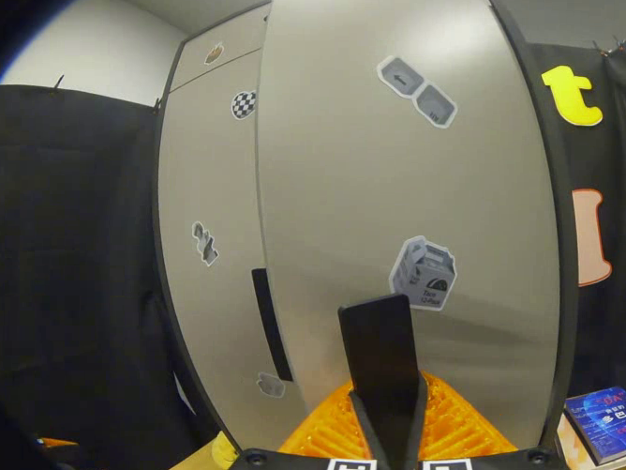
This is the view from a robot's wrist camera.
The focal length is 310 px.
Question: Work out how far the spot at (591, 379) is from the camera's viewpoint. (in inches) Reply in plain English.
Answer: The photo places the spot at (591, 379) at a depth of 21.7 in.

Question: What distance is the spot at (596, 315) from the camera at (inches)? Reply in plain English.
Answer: The camera sees the spot at (596, 315) at a depth of 22.2 in.

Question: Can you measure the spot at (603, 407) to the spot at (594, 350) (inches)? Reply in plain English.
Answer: The distance of the spot at (603, 407) from the spot at (594, 350) is about 13.4 in.

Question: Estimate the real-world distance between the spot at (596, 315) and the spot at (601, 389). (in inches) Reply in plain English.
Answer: The straight-line distance between the spot at (596, 315) and the spot at (601, 389) is 13.9 in.

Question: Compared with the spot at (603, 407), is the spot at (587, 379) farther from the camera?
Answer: yes

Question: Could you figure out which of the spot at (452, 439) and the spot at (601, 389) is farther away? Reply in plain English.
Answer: Depth comparison of the spot at (452, 439) and the spot at (601, 389): the farther is the spot at (601, 389).

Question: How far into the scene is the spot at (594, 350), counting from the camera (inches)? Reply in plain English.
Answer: From the look of it, the spot at (594, 350) is 22.0 in from the camera.

